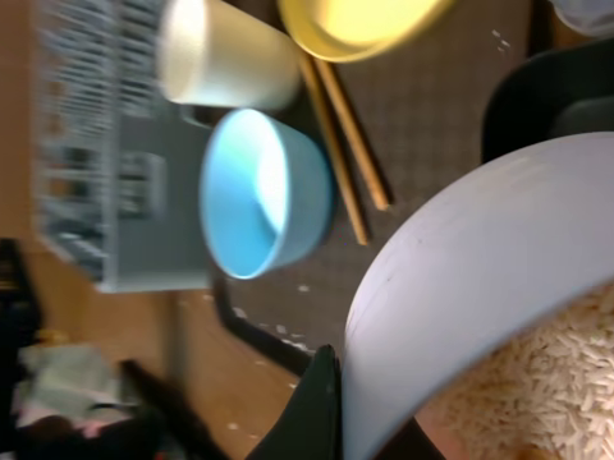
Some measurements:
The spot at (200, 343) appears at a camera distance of 476 mm.
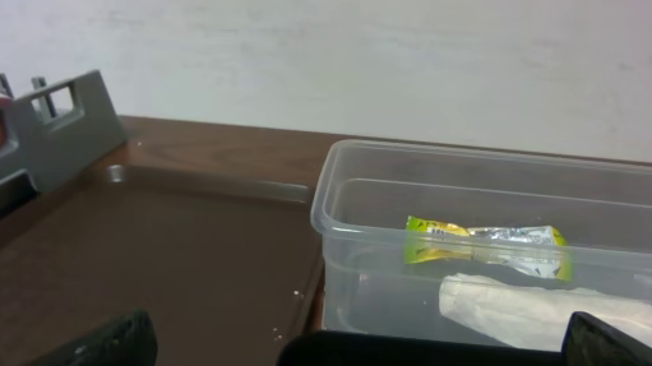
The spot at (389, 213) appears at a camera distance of 365 mm.
